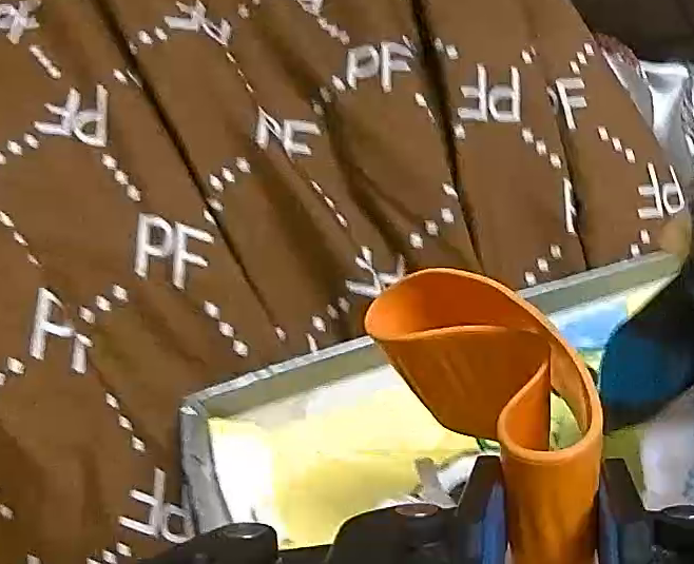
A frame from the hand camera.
(1) Depth estimate for the shallow metal tray at (206, 407), please. Tell me briefly.
Solution: Roughly 0.309 m.
(2) Tell me the distance from the viewpoint to the surface at (246, 491). Tell me briefly.
Solution: Looks like 0.284 m.
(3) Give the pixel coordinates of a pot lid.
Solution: I can't spot any pot lid.
